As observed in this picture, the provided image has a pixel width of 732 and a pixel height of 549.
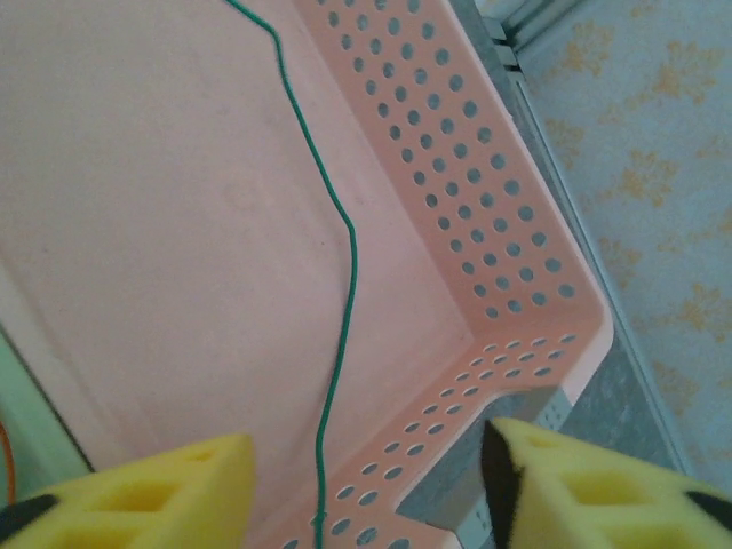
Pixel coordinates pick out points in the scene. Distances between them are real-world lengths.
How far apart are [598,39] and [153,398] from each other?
49.3cm

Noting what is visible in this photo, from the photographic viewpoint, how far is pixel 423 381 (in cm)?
24.3

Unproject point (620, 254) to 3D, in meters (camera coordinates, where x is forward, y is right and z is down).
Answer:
(0.467, 0.272, -0.022)

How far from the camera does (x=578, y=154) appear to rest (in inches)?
18.70

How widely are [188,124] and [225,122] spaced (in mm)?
19

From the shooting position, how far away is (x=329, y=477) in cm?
19.7

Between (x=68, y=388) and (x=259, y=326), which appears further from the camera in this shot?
(x=259, y=326)

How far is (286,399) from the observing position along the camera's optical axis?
19.7 cm

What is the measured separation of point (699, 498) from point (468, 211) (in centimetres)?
19.7

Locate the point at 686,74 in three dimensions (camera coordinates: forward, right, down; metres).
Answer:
(0.391, 0.286, -0.176)

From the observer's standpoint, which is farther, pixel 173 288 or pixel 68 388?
pixel 173 288

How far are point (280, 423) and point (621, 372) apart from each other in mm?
303

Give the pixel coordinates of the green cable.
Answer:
(353, 263)

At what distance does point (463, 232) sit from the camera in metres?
0.252

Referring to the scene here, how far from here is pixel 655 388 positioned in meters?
0.466

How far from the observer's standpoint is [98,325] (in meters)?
0.164

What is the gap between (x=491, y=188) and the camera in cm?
23.2

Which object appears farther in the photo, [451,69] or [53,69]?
[451,69]
